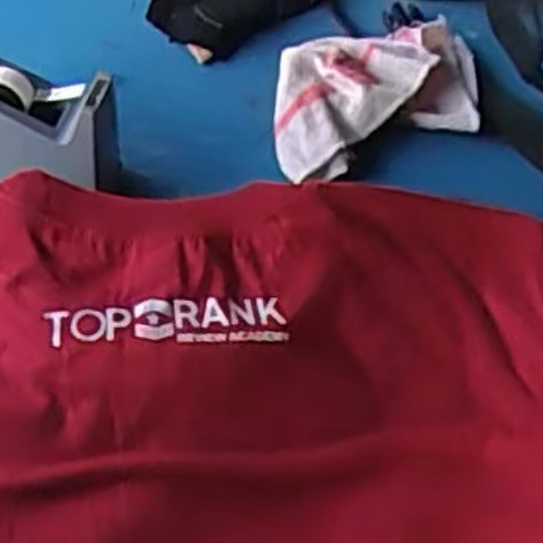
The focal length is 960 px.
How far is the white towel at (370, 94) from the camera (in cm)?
73.2
